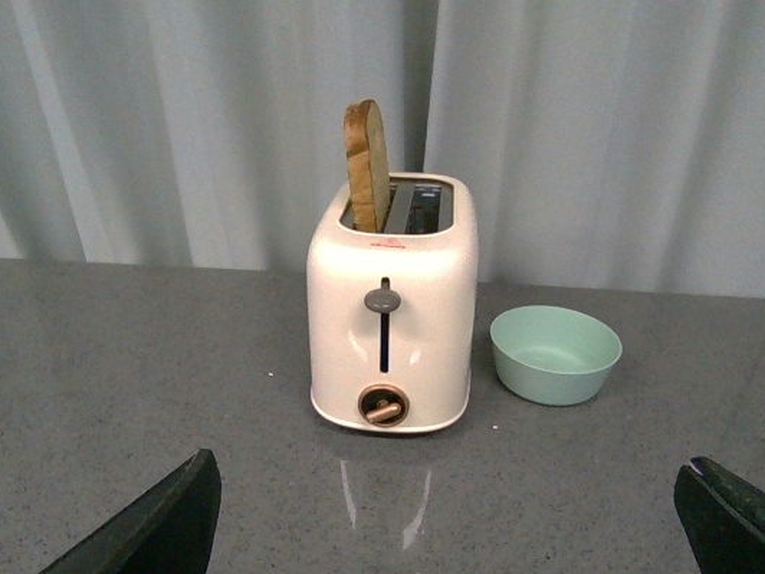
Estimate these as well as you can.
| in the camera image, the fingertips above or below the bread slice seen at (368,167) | Below. |
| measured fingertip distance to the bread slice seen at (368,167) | 36.6 cm. |
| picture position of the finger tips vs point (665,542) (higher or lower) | Higher. |
